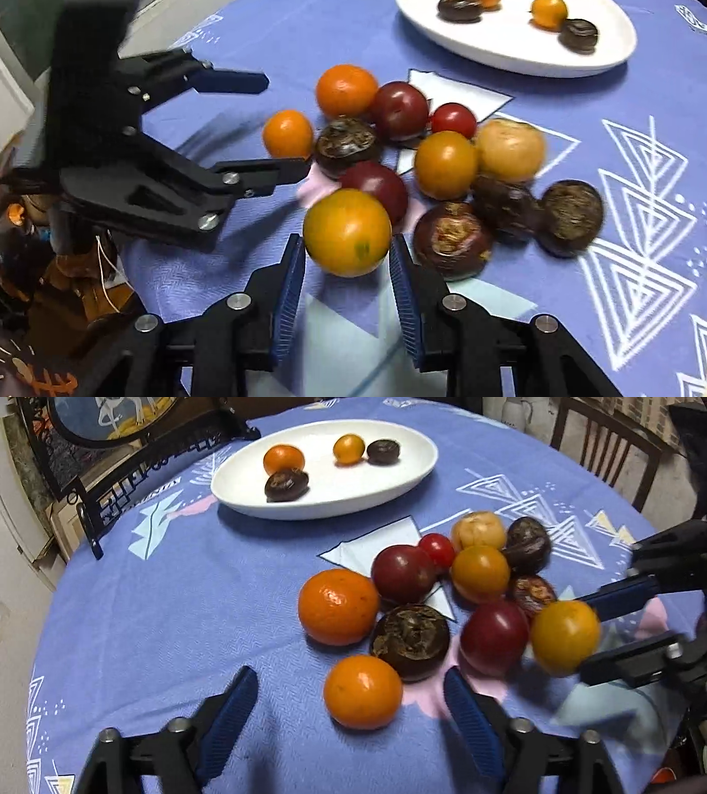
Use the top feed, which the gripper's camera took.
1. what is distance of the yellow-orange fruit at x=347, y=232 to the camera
Estimated at 11.2 cm.
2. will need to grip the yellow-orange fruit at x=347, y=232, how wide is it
Best guess: 3.4 cm.
